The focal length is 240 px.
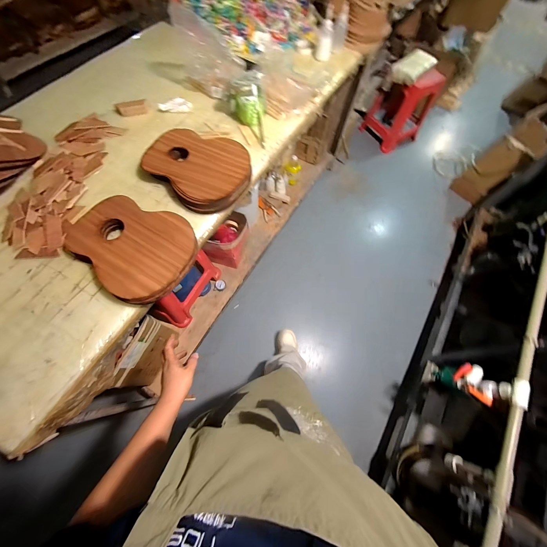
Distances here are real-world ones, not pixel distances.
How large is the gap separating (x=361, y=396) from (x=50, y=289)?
1445 mm

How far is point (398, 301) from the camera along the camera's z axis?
1449 mm

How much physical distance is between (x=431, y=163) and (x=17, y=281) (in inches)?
102.61

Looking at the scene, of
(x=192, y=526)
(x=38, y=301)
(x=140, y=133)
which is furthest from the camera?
(x=140, y=133)

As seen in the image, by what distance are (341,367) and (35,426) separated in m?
1.312

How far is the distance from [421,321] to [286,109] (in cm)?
132.6

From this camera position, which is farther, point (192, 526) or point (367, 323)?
point (367, 323)

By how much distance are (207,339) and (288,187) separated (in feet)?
3.570

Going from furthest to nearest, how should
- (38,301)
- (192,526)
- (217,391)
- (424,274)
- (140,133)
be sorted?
(424,274)
(217,391)
(140,133)
(38,301)
(192,526)

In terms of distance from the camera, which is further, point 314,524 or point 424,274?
point 424,274

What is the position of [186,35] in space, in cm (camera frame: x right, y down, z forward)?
(-27.2, -74.1, 74.1)

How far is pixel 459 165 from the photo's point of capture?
2.050 m

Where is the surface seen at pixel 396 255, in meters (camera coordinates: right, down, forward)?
(0.777, -0.115, 1.499)

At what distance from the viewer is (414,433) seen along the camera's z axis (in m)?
1.031

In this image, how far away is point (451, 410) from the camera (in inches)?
39.07

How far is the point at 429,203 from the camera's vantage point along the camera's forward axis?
187.0 cm

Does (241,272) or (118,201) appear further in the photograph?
(241,272)

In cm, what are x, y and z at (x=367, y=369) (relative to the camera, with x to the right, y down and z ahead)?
(53.6, 54.7, 135.7)

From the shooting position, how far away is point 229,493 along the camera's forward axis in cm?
20.8

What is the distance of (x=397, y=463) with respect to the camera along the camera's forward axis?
37.97 inches

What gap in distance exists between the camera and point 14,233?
2.064 feet

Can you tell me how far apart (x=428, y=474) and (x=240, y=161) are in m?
1.311

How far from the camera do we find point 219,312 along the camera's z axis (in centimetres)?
130.7
